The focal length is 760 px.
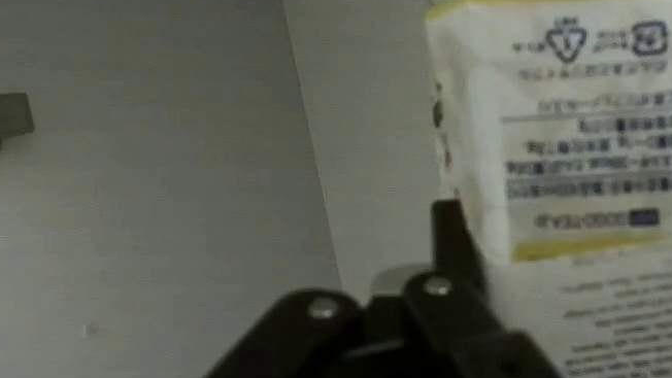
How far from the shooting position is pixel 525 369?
3.71 inches

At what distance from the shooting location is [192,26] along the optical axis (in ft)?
1.423

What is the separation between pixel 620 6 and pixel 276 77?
14.49 inches

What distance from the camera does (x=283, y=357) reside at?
0.353 feet

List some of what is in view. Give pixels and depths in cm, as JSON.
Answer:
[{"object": "bottle", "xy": [581, 114], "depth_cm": 12.9}]

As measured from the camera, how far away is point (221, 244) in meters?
0.429

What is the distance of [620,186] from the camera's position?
5.06 inches

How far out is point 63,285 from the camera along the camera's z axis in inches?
13.94

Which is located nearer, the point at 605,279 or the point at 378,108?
the point at 605,279

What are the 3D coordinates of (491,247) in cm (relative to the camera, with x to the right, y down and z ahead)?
(2.8, 1.1, 13.4)

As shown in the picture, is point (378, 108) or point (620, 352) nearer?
point (620, 352)

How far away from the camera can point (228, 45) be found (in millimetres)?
453

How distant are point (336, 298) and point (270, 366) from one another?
20 millimetres

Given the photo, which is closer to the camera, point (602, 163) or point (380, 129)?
point (602, 163)

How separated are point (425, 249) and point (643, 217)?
33.5 cm

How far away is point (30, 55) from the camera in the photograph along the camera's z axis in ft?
1.170

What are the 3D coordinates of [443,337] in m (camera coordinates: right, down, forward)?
(0.016, 0.021, 0.108)

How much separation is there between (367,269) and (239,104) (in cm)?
13.2
